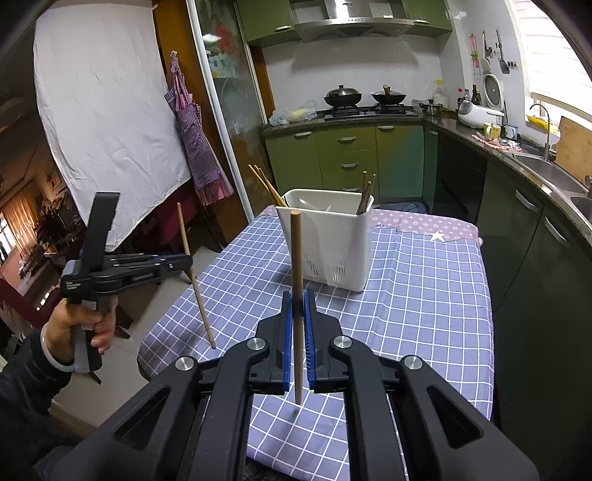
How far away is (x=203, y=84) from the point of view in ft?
3.275

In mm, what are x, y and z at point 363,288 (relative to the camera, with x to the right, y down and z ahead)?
(119, 75, 373)

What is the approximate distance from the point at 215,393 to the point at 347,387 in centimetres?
4.1

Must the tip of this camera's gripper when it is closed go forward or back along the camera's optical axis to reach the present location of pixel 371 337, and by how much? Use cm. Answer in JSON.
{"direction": "forward", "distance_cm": 17.3}

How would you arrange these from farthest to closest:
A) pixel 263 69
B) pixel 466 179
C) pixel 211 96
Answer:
pixel 263 69 → pixel 211 96 → pixel 466 179

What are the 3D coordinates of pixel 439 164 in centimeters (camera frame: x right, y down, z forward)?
(98.0, -53.5, 124.3)

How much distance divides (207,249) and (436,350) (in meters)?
1.934

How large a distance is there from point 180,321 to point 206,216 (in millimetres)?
1375

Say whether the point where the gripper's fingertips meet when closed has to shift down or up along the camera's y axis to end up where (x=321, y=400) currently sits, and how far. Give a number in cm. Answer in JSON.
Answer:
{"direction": "down", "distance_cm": 16.7}

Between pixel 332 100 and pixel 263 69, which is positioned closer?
pixel 332 100

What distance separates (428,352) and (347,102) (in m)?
1.855

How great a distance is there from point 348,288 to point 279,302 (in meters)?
0.125

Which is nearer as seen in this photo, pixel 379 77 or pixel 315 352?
pixel 315 352

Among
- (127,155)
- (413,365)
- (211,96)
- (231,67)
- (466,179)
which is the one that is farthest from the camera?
(231,67)

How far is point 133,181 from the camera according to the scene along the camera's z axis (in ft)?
2.908

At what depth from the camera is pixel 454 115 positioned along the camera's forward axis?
1350 mm

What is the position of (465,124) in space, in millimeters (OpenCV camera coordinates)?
(1128, -784, 1022)

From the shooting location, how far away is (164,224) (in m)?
1.274

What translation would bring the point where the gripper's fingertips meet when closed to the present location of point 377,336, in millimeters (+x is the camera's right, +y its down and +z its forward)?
(122, 100, 173)

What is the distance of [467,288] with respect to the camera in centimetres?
31.7

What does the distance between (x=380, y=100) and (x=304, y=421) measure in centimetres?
205.3

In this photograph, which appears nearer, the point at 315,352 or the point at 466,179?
the point at 315,352

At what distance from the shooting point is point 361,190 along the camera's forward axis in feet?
6.043

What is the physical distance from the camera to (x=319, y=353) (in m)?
0.076

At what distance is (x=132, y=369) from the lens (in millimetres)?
1034

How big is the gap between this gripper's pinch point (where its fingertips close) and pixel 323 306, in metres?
0.256

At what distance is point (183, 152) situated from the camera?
1232mm
